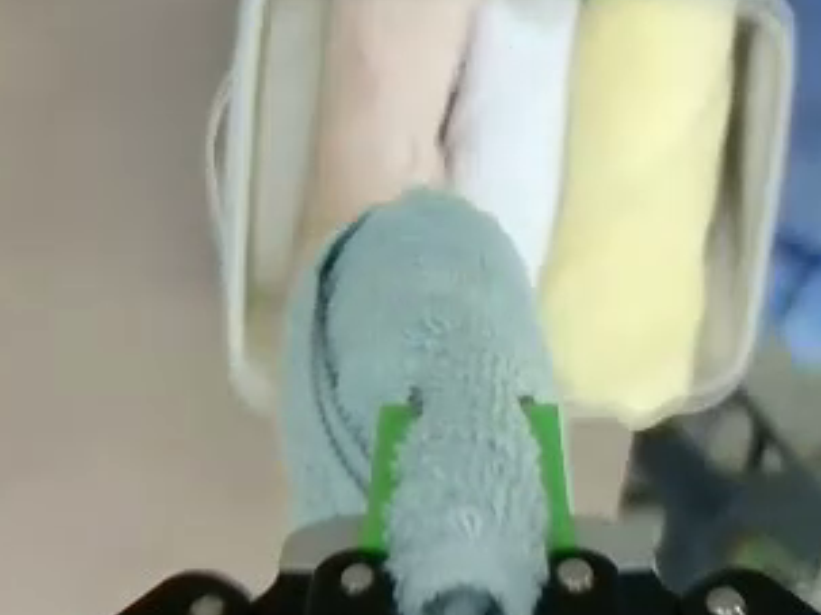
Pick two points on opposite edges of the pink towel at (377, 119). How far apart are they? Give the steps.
True size: about 6.8 cm
Endpoints: (319, 111), (442, 128)
Size in pixels = sqrt((442 - 319)^2 + (128 - 111)^2) = 124 px
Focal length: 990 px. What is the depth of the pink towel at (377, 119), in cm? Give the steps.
Depth = focal length * true size / size in pixels = 990 * 6.8 / 124 = 54.3 cm
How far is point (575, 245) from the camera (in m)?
0.514
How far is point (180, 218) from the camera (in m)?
0.583
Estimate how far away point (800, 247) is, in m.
0.743
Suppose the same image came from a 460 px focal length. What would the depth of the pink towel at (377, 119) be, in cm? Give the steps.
Depth = focal length * true size / size in pixels = 460 * 6.8 / 124 = 25.2 cm
